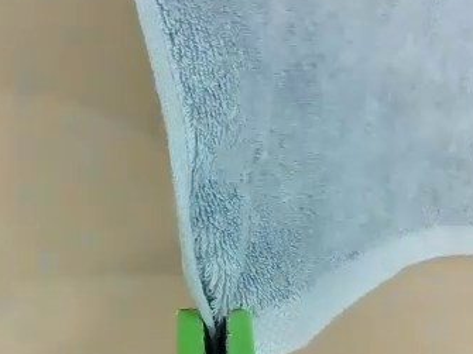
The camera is twenty-four centimetres above the table.
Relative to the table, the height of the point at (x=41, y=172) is zero centimetres.
